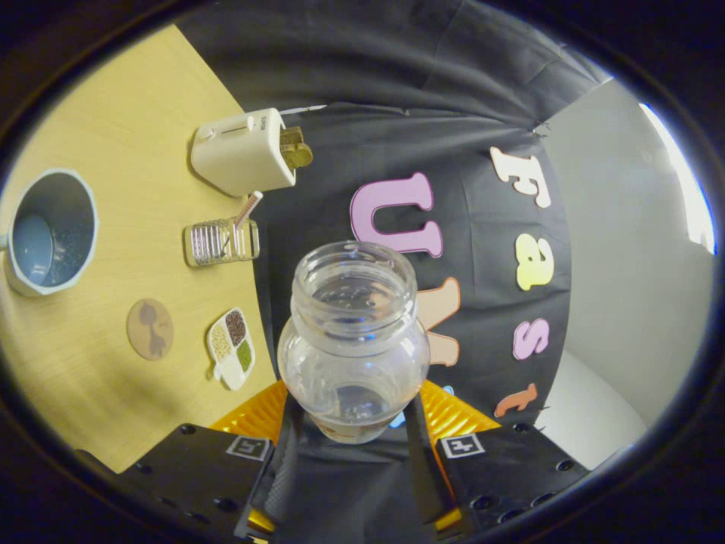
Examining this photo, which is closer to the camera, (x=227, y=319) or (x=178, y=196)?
(x=178, y=196)

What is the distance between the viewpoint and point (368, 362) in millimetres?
82

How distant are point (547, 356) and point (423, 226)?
33.15 inches

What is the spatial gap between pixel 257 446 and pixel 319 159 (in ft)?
3.201

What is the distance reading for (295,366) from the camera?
88 millimetres

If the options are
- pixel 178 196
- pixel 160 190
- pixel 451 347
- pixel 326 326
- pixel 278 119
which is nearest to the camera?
pixel 326 326

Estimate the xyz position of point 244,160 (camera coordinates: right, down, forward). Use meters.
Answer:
(-0.201, -0.223, 0.353)

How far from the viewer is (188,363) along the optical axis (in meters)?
0.278

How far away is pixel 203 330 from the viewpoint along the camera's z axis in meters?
0.343

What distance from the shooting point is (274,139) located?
0.349m

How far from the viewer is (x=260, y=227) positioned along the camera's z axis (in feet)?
2.690

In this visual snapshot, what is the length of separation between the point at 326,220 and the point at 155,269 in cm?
62.9

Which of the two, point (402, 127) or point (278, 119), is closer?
point (278, 119)

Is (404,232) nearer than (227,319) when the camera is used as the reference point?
No

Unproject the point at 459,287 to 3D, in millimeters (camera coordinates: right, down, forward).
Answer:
(332, 58, 802)

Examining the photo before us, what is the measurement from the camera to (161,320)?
0.242 m

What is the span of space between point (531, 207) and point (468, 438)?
43.00 inches

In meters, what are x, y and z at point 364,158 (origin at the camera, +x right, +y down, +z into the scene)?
(0.009, -0.492, 0.846)

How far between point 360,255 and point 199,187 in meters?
0.455

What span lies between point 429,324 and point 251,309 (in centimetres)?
55.4

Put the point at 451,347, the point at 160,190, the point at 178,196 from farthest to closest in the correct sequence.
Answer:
the point at 451,347
the point at 178,196
the point at 160,190

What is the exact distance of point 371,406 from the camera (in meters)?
0.086

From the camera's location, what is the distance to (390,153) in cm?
84.6
